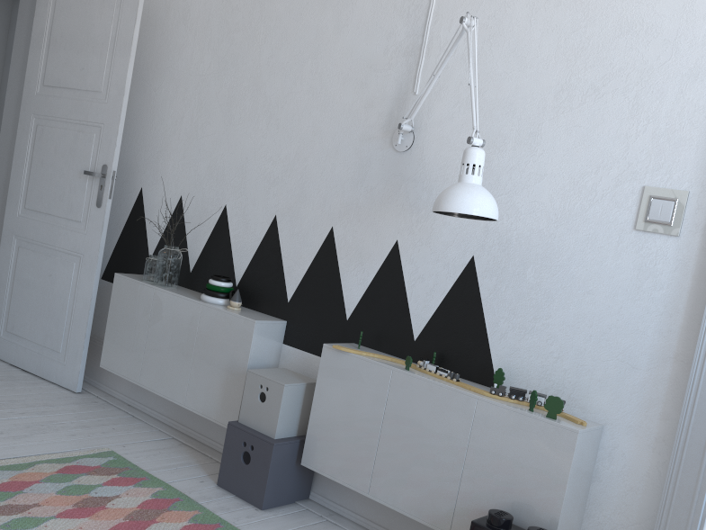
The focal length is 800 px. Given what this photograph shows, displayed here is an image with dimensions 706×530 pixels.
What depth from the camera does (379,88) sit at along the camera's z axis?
3001 millimetres

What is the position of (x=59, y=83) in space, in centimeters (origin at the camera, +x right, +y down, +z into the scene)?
(-147, -91, 395)

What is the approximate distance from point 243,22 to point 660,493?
249 cm

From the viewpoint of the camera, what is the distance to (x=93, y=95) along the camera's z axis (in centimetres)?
381

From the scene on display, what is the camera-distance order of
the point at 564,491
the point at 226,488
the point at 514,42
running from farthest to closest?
the point at 226,488
the point at 514,42
the point at 564,491

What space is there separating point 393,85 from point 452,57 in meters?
0.26

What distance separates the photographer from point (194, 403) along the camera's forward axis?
3.27 m

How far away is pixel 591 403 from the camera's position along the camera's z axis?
2.42 metres

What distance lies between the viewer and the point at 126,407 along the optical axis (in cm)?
371

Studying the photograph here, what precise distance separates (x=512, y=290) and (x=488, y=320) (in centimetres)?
13

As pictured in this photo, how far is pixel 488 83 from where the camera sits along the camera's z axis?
2.71m

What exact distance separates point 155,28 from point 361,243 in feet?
5.65

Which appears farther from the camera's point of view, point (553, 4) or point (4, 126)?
point (4, 126)

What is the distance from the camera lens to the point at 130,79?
12.2ft

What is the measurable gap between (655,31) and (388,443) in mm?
1503

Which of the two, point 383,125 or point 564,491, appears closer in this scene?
point 564,491

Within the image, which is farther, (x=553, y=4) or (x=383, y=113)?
(x=383, y=113)

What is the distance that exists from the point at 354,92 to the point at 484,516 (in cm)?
161

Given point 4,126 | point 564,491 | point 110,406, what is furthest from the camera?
point 4,126

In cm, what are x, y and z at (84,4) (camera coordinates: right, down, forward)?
(-131, -128, 387)

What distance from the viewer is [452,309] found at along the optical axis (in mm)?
2741

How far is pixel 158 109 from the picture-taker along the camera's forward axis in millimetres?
3837

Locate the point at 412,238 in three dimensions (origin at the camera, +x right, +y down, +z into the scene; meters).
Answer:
(0.21, -0.10, 2.86)
